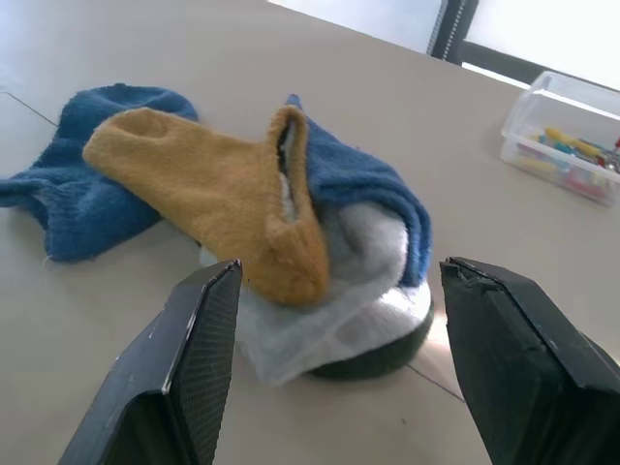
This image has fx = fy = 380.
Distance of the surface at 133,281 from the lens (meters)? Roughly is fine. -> 0.18
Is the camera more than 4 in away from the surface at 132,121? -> Yes
